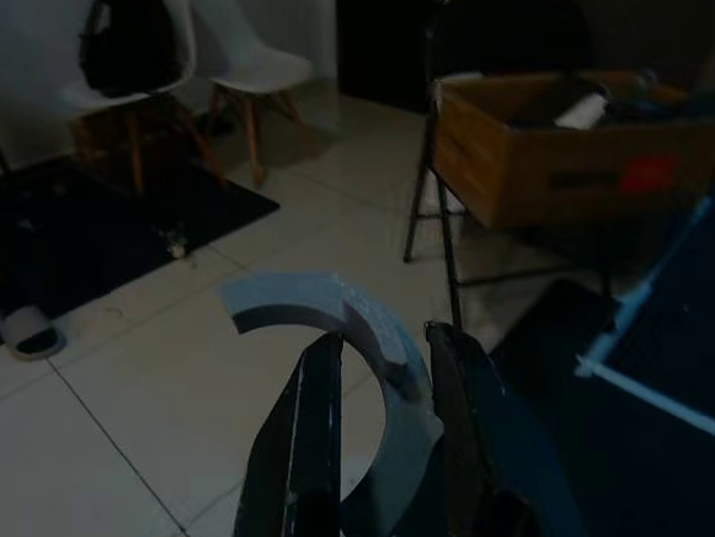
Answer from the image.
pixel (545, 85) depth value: 1093 mm
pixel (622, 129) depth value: 849 mm
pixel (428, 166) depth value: 1240 mm
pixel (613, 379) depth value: 1118 mm
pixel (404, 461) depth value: 86 mm
